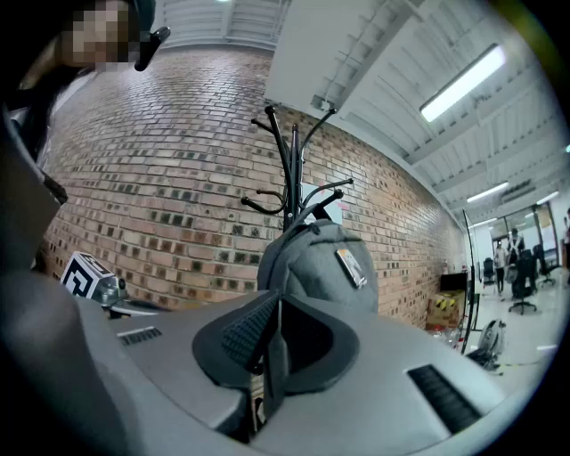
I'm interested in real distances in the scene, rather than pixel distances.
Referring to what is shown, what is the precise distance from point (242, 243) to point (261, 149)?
1.834 feet

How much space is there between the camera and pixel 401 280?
0.827 m

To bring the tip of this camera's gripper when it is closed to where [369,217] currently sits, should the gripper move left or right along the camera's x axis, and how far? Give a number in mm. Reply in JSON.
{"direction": "right", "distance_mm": 614}

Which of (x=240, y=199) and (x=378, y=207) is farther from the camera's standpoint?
(x=378, y=207)

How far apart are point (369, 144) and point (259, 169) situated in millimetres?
1265

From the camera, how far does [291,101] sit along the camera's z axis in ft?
3.015

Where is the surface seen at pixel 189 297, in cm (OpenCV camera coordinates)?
(-39.0, 30.1, 45.1)

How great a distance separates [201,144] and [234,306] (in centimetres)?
87.1

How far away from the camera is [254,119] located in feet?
1.314

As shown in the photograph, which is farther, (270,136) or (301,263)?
(270,136)

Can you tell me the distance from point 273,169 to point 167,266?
2.322 feet

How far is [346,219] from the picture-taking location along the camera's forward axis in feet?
2.549

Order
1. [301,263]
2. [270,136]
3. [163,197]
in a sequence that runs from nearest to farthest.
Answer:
[301,263]
[163,197]
[270,136]

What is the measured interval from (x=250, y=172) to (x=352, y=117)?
4.863 feet

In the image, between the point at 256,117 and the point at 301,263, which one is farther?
the point at 256,117

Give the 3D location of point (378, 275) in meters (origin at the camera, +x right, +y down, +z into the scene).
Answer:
(0.638, 0.336, 0.758)

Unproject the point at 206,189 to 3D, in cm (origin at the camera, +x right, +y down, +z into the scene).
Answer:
(-37.0, -17.5, 58.3)

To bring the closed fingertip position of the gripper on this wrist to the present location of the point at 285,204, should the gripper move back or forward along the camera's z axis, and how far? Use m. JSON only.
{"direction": "forward", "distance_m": 0.237}

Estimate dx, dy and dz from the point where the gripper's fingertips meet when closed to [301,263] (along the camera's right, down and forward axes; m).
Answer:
(0.028, -0.010, 0.041)

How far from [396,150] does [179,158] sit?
2479 millimetres

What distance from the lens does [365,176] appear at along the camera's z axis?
95.6cm

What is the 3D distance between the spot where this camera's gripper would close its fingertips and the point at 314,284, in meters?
0.056

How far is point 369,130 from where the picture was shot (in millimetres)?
1282

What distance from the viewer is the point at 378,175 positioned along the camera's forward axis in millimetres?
1038

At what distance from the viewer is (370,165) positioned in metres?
1.030

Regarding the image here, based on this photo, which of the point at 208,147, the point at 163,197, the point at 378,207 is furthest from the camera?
the point at 378,207

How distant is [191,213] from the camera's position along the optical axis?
539 millimetres
